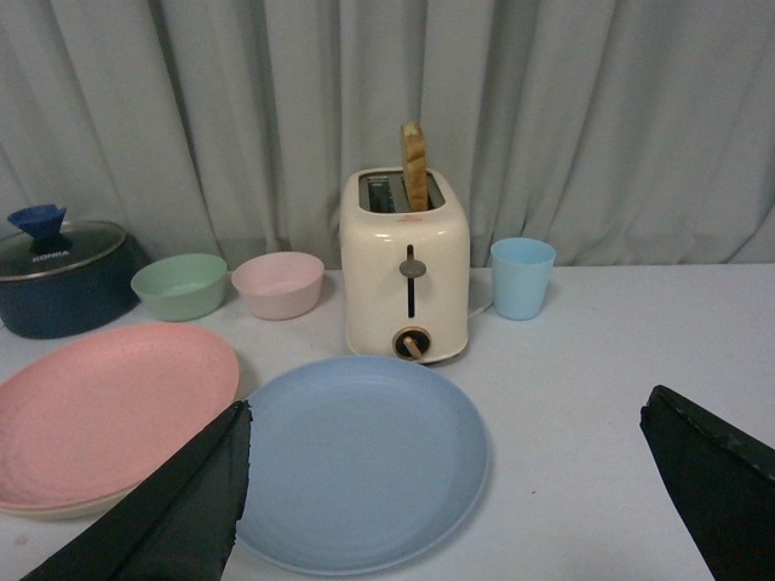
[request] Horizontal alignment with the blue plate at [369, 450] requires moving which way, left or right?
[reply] left
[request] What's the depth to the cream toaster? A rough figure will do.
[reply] 45 centimetres
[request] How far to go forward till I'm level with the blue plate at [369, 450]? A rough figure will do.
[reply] 22 centimetres
